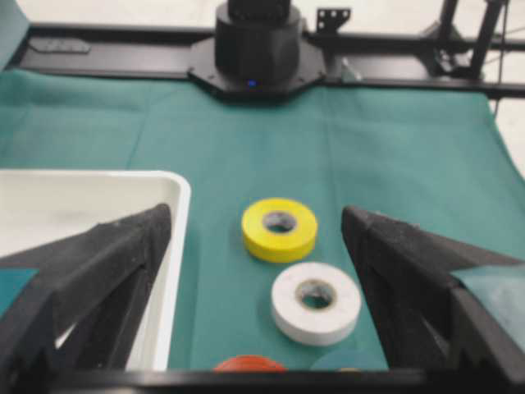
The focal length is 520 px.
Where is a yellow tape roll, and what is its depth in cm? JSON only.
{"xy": [280, 226], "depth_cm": 54.1}
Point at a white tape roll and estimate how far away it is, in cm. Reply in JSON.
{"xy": [316, 299], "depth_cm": 46.7}
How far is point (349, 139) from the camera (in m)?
0.675
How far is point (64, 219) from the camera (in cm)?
53.5
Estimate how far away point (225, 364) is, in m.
0.394
